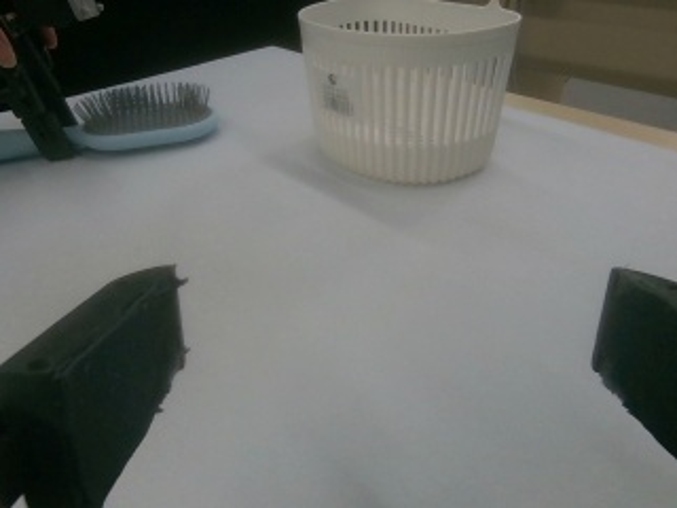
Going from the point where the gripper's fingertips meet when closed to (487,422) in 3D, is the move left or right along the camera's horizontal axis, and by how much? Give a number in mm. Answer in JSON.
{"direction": "right", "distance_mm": 49}

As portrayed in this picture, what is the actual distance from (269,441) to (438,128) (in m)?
0.22

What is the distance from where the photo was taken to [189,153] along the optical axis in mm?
385

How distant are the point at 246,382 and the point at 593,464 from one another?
0.14 meters

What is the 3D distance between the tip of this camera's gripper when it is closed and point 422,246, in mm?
165

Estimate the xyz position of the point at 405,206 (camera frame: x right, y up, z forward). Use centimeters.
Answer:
(4.4, 3.2, 30.8)

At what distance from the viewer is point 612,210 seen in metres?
0.29

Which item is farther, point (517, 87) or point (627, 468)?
point (517, 87)

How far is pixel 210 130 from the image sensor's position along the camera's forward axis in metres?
0.41

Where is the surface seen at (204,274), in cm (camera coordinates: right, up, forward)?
(-7.5, -1.1, 25.9)

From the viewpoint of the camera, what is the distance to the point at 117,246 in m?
0.28

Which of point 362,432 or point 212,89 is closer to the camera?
point 362,432

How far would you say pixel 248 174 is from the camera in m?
0.35

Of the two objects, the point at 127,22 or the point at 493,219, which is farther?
the point at 127,22

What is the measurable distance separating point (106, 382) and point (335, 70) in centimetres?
27.7

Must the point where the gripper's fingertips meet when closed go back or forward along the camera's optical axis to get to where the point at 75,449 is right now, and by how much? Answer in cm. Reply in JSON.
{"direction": "back", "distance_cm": 5.6}

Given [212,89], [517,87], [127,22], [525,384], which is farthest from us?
[517,87]

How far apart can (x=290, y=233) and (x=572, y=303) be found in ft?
0.53

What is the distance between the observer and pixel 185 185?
34.3 cm

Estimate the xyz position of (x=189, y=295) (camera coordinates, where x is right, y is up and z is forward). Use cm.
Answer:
(-8.0, -2.2, 24.6)

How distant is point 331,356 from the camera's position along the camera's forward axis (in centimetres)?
21.0

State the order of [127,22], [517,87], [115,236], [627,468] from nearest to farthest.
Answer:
[627,468], [115,236], [127,22], [517,87]

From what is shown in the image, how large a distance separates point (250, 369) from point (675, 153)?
35.9cm

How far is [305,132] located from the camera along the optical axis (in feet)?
1.35

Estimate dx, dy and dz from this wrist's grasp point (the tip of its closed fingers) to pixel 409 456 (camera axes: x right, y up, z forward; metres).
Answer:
(0.016, -0.069, 0.058)

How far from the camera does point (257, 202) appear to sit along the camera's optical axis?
0.32 meters

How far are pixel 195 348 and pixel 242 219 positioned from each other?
110 millimetres
